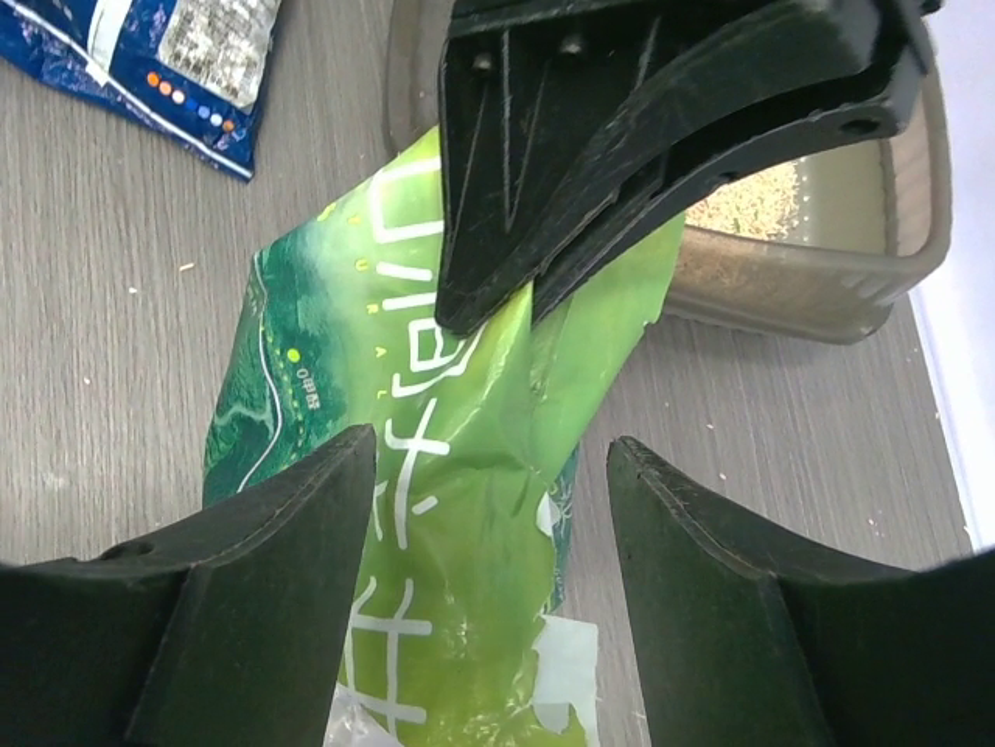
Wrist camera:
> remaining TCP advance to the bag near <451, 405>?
Approx. 1.6 cm.
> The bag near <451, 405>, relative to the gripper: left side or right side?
Left, no doubt.
